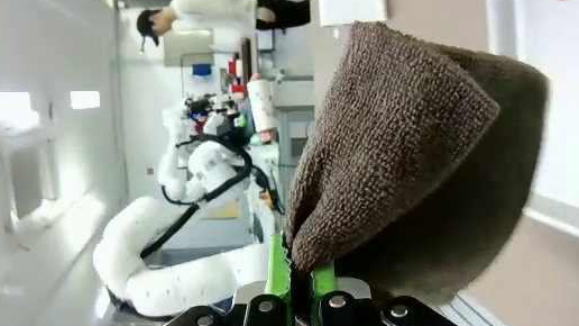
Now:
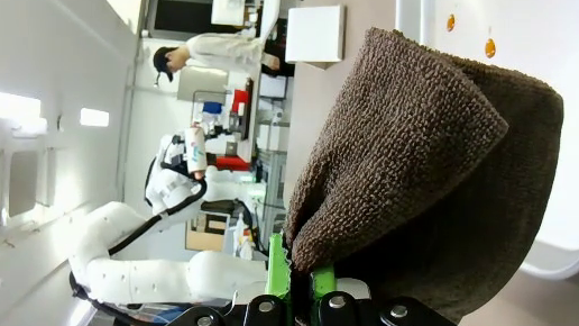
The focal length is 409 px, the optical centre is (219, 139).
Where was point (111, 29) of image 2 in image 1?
[88, 7]
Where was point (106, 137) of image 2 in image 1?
[99, 117]
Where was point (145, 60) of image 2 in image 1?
[126, 31]
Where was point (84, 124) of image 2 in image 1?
[76, 108]
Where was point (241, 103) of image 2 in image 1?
[239, 64]
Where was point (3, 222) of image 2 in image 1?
[14, 226]
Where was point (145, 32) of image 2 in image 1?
[121, 3]
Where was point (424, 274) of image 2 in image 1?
moved
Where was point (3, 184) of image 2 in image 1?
[7, 188]
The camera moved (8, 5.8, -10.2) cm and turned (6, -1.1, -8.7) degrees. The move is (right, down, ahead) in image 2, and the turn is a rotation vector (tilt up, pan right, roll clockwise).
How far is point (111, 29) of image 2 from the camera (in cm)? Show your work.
In image 1: (88, 7)
Lens distortion: too large to triangulate
Depth by eye: about 482.2 cm
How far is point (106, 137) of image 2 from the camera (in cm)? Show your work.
In image 1: (99, 117)
Lens distortion: small
Without the rotation = (99, 117) rotated by (-6, 1.1, 8.7) degrees = (109, 143)
Disparity in y = 143 - 137 = 6 px, too small to triangulate
Depth by eye: about 507.1 cm
